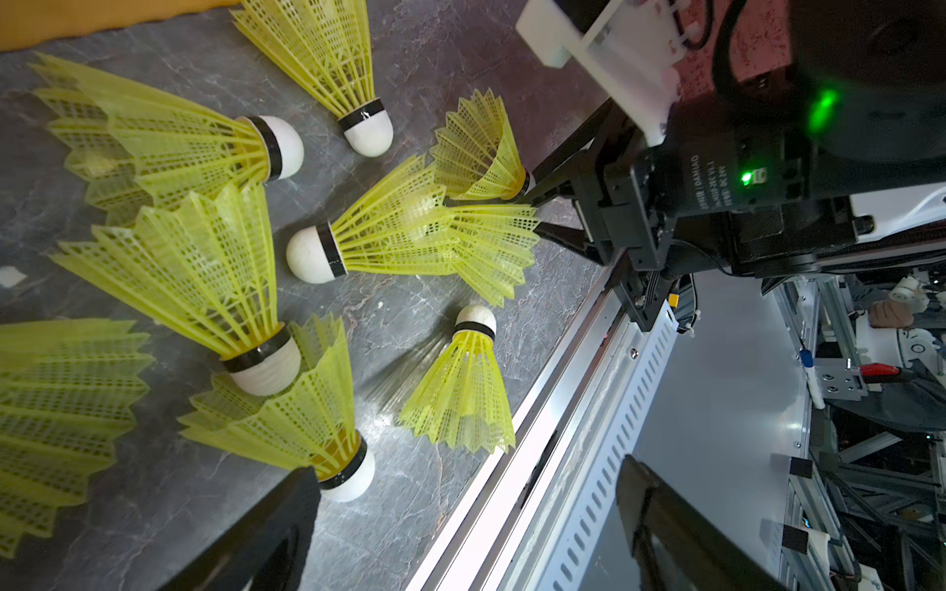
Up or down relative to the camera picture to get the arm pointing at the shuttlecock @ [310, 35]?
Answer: Up
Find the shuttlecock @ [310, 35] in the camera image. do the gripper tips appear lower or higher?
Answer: Lower
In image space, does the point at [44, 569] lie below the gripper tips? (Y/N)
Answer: Y
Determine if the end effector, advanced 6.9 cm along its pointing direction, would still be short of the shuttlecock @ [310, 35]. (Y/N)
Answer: Y
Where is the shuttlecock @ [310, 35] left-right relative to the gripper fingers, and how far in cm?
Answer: 7.3 cm to the left
